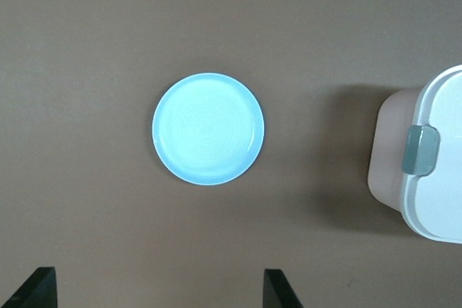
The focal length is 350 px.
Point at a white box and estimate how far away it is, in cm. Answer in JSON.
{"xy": [433, 161], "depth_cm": 45.7}
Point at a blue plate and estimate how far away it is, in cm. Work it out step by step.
Pixel: (208, 128)
Edges: (152, 129), (264, 129)
Size in the image = 264 - 152 = 112 px
Physical size ~ 18.8 cm
Distance = focal length * physical size / size in the image = 350 * 18.8 / 112 = 58.8 cm
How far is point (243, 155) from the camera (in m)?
0.597
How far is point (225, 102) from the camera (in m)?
0.591
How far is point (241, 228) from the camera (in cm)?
62.1
